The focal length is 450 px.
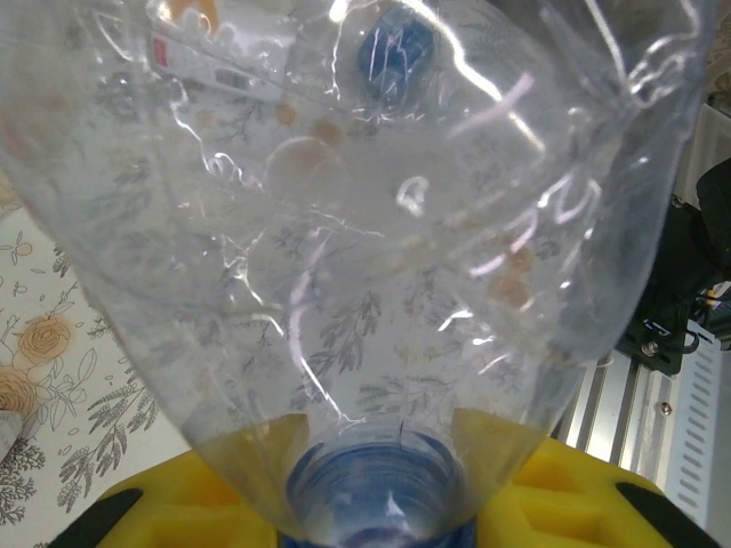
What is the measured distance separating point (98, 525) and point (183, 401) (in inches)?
8.97

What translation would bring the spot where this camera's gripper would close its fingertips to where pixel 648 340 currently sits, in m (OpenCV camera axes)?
(0.240, 0.023, 0.289)

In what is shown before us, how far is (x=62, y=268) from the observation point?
0.965 ft

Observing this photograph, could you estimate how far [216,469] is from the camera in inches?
2.76

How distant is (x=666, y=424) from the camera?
0.368 m

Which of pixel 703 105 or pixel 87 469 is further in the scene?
pixel 703 105

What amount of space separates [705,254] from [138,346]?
17.04 inches

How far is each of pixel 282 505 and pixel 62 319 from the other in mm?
289

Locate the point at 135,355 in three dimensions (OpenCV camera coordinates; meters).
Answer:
(-0.148, 0.051, 0.280)

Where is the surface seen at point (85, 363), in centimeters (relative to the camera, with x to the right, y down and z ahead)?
(-17.8, 5.6, 27.6)

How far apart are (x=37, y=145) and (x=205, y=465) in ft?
1.038

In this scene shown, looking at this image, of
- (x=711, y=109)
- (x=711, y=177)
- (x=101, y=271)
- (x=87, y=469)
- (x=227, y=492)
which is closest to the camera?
(x=227, y=492)

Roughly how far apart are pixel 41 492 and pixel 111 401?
56 millimetres

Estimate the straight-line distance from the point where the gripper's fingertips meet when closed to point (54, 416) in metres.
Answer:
0.258

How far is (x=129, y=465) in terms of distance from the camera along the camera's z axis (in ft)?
0.860

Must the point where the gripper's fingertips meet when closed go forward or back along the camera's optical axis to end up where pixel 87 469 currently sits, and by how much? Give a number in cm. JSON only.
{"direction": "forward", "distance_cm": 16.2}

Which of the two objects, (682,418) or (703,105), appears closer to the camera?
(682,418)

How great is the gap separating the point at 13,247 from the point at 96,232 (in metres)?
0.061

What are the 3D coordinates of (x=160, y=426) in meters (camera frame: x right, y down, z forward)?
(-0.130, 0.094, 0.274)

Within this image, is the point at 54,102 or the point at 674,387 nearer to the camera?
the point at 54,102

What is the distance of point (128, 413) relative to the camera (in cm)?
27.2

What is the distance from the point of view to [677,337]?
0.390m

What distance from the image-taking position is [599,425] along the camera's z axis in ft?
1.150

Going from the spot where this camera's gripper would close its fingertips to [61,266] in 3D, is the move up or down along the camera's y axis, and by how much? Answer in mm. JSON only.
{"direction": "up", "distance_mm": 40}

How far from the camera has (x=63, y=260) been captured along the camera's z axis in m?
0.296

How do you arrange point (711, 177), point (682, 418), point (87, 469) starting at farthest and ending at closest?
point (682, 418)
point (711, 177)
point (87, 469)

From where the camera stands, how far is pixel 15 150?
0.951ft
